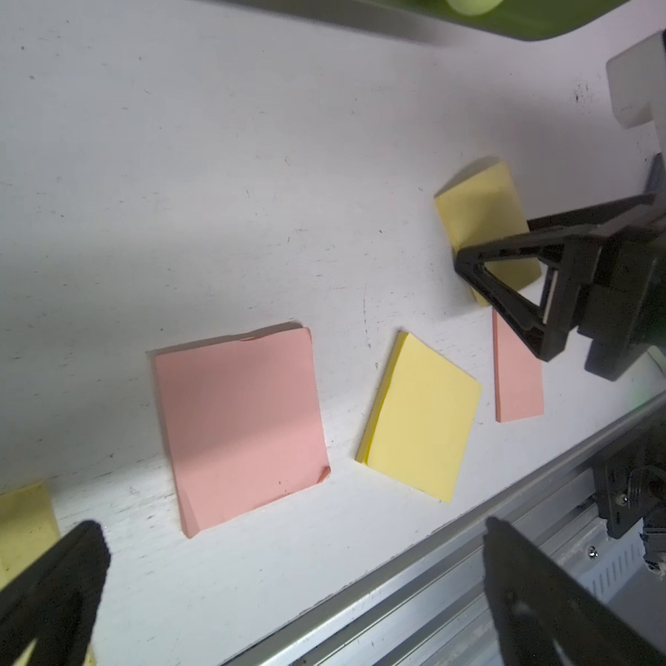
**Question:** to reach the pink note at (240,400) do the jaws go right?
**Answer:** No.

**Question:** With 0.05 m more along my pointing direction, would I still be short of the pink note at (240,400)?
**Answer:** Yes.

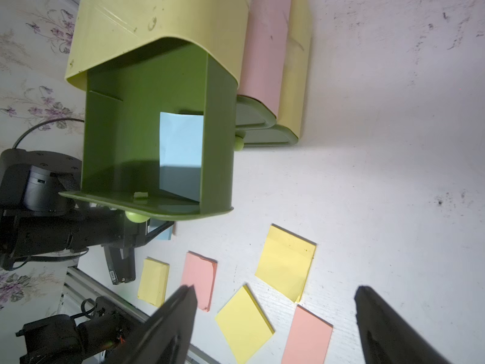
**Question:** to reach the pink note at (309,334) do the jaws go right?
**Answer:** Yes.

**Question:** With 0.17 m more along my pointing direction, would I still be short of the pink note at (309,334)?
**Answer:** No.

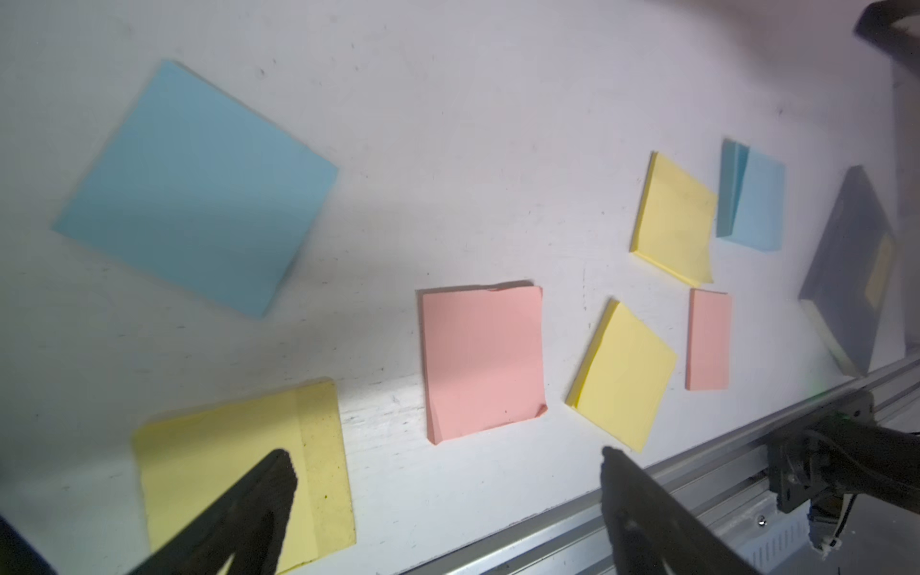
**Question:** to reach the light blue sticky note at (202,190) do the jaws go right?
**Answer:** No.

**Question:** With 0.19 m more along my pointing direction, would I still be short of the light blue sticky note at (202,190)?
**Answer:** No.

